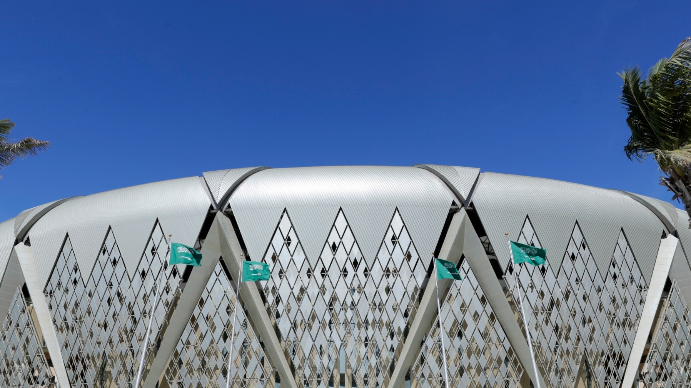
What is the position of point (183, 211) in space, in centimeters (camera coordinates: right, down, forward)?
(-1197, 132, 3741)

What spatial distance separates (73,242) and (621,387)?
136 ft

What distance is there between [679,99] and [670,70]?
0.99 metres

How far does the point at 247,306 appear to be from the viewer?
36181 millimetres

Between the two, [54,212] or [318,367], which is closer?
[318,367]

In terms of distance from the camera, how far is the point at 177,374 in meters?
35.7

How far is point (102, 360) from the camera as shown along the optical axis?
35902 mm

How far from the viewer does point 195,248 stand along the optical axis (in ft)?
120

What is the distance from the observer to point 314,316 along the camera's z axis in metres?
35.7

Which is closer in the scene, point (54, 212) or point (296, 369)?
point (296, 369)

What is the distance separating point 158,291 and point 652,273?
119ft

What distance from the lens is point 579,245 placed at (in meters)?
37.9

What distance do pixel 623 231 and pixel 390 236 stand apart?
58.4 feet

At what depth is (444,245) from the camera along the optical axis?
1476 inches

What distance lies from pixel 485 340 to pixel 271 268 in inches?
626

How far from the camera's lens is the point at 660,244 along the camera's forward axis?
39765 millimetres

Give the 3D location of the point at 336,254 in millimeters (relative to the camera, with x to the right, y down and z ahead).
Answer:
(-711, 4383, 36674)

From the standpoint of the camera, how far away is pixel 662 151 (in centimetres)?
1594

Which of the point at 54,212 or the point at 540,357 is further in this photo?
the point at 54,212

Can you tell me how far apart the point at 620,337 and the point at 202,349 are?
2977 centimetres

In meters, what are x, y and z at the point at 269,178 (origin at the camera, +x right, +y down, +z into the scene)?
(-5.86, -1.14, 39.04)
